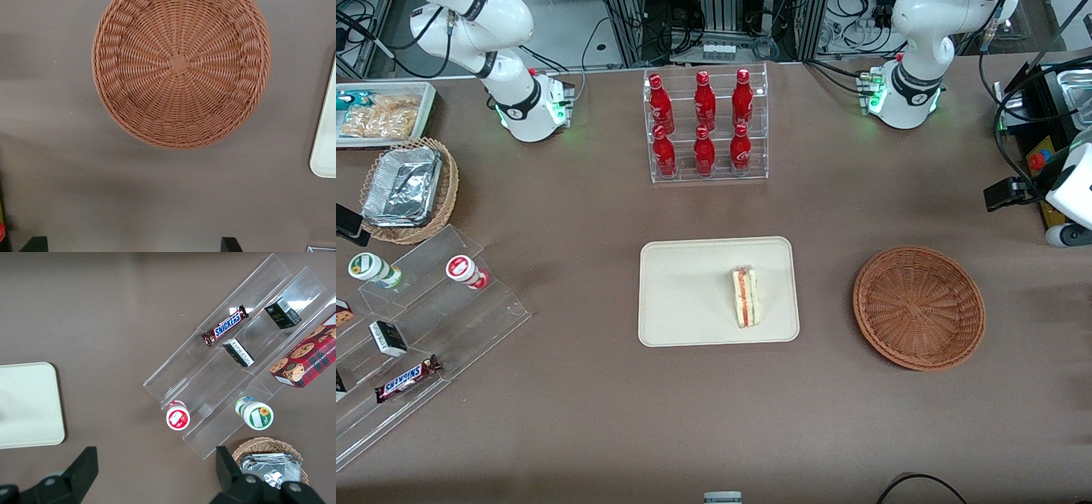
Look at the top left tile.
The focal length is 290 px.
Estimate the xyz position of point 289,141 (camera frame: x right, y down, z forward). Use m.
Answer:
(0.235, 0.031, 0.575)

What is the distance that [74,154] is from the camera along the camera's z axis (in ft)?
1.967

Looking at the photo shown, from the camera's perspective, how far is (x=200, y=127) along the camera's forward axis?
0.543m

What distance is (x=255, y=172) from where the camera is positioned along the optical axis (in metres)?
0.596

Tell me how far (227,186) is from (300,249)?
232 millimetres

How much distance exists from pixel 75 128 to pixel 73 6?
22.2 centimetres

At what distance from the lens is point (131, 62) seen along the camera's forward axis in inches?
21.01

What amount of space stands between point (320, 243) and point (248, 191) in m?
0.211

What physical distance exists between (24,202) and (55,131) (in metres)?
0.193

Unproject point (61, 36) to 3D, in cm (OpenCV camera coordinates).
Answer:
(-19.2, -16.0, 53.3)

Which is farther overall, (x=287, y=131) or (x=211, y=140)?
(x=287, y=131)

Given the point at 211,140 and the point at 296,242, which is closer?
the point at 211,140

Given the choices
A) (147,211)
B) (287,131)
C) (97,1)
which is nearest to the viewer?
(97,1)

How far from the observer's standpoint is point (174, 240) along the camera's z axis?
0.652 m

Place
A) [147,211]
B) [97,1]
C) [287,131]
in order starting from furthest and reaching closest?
[147,211] > [287,131] > [97,1]

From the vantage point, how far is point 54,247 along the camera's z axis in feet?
2.205

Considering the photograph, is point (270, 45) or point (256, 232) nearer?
point (270, 45)

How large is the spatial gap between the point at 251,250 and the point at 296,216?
12.9 centimetres

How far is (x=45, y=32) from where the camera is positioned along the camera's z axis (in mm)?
533

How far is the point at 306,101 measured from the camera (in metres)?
0.551

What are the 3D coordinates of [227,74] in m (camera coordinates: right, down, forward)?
(0.105, -0.091, 0.534)

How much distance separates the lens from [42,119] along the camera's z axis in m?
0.580

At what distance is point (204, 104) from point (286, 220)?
31.7 centimetres
